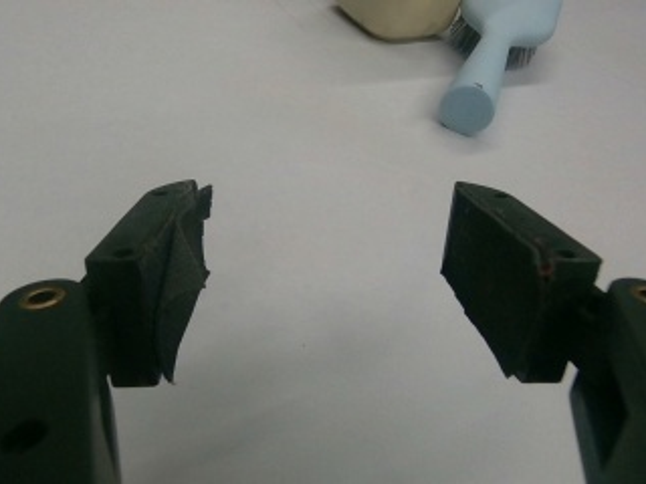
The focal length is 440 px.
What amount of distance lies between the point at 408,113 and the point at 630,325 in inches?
8.64

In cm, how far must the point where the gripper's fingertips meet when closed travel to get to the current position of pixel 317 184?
10.2

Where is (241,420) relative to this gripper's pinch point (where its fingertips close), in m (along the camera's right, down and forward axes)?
(-0.024, 0.058, 0.021)

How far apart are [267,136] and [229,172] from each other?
3.7cm

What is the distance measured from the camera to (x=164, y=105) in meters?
0.225

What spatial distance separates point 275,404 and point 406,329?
0.057m

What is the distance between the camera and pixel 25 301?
0.228 ft

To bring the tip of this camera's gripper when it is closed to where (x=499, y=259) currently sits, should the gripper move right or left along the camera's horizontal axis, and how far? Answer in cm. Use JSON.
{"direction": "right", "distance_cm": 3.6}

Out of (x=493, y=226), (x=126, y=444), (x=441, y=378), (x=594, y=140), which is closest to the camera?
(x=493, y=226)

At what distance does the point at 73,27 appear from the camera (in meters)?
0.260

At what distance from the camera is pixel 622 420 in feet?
0.218

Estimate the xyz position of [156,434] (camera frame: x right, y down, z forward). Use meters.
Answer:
(-0.047, 0.055, 0.121)

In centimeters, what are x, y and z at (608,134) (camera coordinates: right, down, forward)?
(19.3, -7.3, 30.3)

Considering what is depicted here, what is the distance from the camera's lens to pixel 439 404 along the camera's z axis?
14.6 centimetres

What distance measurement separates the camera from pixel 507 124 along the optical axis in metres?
0.284

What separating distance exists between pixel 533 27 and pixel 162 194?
319 millimetres

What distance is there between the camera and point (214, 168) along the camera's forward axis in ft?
0.657

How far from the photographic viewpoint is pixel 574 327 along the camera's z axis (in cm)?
8.1

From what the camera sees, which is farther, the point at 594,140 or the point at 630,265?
the point at 594,140

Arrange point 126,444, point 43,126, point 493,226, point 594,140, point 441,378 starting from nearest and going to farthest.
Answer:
point 493,226, point 126,444, point 441,378, point 43,126, point 594,140

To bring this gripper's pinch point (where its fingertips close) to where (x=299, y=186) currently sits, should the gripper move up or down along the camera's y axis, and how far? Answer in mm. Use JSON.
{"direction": "up", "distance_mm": 21}

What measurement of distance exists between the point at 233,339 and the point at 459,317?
87 mm

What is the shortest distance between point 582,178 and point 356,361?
0.192 metres

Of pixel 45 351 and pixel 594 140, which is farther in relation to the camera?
pixel 594 140

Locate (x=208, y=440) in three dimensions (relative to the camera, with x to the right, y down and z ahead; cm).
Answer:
(-3.3, 5.7, 12.3)

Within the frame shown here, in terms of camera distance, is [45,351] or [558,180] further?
[558,180]

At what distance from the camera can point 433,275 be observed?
18.4 centimetres
